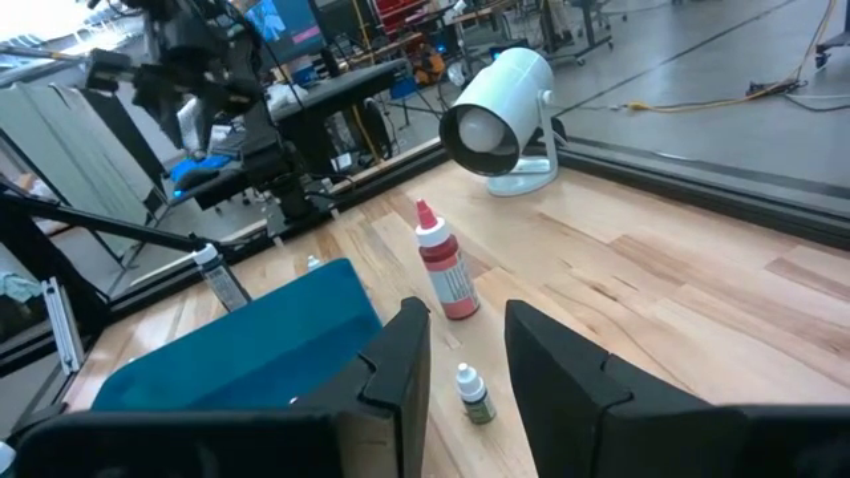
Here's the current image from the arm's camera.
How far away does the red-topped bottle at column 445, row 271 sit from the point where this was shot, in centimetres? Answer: around 37.8 centimetres
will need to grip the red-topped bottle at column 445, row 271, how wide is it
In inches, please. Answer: around 1.3 inches
